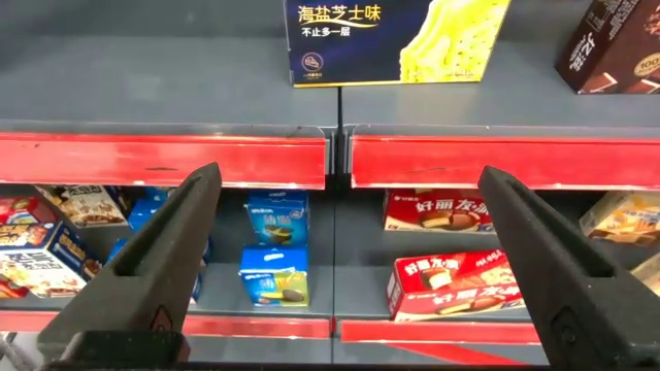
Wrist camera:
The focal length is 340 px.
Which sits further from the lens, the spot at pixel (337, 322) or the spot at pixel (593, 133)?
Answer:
the spot at pixel (337, 322)
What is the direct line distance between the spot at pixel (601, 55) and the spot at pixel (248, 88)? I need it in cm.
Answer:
26.8 centimeters
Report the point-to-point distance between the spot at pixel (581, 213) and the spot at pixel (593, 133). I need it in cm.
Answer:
45.3 centimeters
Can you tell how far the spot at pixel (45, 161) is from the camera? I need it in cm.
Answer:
25.0 centimeters
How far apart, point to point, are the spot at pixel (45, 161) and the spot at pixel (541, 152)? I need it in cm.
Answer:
36.9 centimeters
